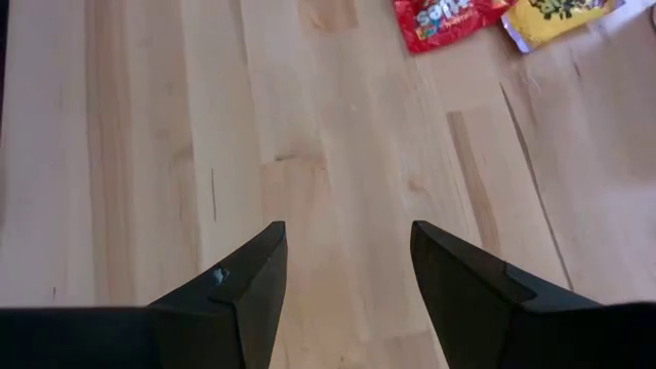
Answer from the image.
1. how far left right up down to get on the crinkly red packet near 438,22
(in centimetres) A rough figure will do. Don't use digits.
right seven centimetres, up eight centimetres
2. which way to nudge the arm for the yellow packet near 538,19, left or right
right
3. if the hand moves 7 centimetres straight ahead, does it still fall short of the yellow packet near 538,19
yes
4. what's the forward distance to the crinkly red packet near 438,22 from the fingertips along the gripper's axis
(in centimetres) A rough figure will do. Don't use digits.
seventeen centimetres
